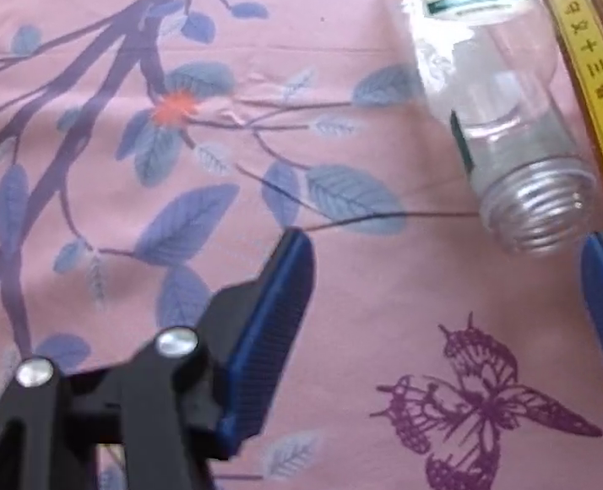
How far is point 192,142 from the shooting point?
0.24 m

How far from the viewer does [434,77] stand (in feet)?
0.59

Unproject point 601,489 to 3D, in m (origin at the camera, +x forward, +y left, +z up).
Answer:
(0.145, -0.093, -0.091)

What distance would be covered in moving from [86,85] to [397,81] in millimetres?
180

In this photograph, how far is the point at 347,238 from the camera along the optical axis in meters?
0.21

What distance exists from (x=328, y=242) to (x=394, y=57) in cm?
10.7

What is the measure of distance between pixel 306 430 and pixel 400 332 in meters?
0.05

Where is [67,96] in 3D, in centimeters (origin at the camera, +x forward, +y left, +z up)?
(27.6, 14.1, 7.5)

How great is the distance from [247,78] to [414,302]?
143mm

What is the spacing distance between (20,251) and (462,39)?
0.22m

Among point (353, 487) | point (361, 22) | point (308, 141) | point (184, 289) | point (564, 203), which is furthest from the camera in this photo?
point (361, 22)

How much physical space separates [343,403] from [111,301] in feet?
0.34

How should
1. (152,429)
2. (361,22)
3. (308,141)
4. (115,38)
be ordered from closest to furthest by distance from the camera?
(152,429) < (308,141) < (361,22) < (115,38)

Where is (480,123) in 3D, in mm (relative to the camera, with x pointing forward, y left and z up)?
(163, -60, 40)

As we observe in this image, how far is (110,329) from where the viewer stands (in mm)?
209

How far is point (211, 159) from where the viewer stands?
0.24 m

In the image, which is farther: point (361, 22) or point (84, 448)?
point (361, 22)

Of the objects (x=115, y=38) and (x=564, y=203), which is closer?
(x=564, y=203)

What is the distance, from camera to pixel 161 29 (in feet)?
0.96

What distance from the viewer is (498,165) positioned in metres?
0.15

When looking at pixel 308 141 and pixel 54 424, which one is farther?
pixel 308 141

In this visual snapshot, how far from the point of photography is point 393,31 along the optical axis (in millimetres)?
257

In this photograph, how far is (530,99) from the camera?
6.17 inches
